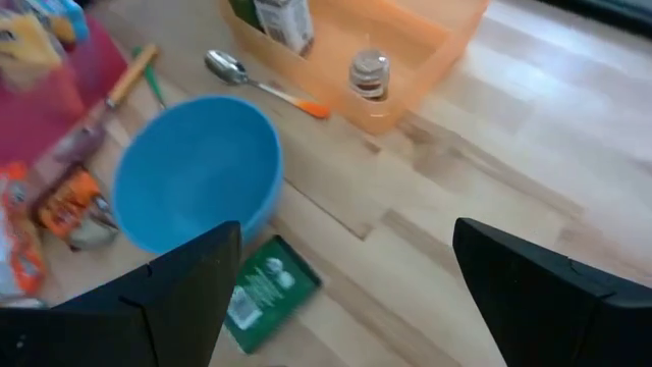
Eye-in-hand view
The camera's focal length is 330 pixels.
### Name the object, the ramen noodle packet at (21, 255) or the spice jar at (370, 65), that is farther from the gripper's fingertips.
ramen noodle packet

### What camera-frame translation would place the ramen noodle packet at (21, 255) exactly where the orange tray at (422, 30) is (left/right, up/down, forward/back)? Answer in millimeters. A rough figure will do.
right by 406 / up by 253 / forward by 85

